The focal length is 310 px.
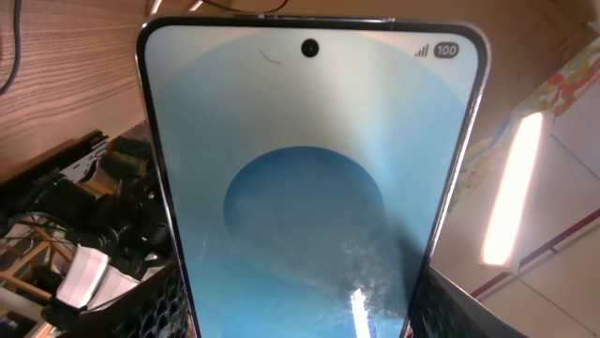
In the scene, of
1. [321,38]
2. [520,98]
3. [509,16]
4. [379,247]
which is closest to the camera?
[321,38]

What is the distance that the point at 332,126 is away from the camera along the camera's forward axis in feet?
0.21

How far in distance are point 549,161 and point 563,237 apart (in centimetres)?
45.8

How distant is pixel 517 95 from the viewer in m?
0.76

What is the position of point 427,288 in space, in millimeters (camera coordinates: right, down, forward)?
(33, 31, 79)

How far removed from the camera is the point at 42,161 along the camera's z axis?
44.7 cm

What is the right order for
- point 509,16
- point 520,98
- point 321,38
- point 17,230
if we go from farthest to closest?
point 520,98, point 509,16, point 17,230, point 321,38

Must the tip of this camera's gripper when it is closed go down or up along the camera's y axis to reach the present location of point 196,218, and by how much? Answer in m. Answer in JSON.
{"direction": "up", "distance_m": 0.022}

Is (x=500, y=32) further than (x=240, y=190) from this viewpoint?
Yes

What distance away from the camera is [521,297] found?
1790 mm

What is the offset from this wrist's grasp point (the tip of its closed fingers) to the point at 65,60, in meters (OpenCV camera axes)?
(-0.276, -0.162, 0.258)

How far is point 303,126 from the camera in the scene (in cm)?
6.5

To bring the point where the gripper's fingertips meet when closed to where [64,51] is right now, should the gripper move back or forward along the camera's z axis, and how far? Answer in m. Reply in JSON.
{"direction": "forward", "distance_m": 0.247}

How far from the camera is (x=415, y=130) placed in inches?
2.55

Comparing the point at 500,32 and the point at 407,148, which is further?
the point at 500,32

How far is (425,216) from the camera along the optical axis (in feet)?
0.24

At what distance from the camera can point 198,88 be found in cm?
6.2

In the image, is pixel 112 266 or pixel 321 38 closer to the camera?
pixel 321 38

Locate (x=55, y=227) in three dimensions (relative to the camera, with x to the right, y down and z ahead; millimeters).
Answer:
(-375, 88, 460)

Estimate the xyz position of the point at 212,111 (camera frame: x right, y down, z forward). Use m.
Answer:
(-0.019, -0.012, 0.064)

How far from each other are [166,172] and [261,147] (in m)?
0.02

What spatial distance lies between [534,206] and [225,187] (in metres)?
2.07

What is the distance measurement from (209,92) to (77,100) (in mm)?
480

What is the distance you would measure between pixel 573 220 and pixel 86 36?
2183 mm

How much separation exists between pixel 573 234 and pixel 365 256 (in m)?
2.16

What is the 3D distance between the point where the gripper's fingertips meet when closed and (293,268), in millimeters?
14

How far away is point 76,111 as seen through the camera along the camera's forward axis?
1.461 feet
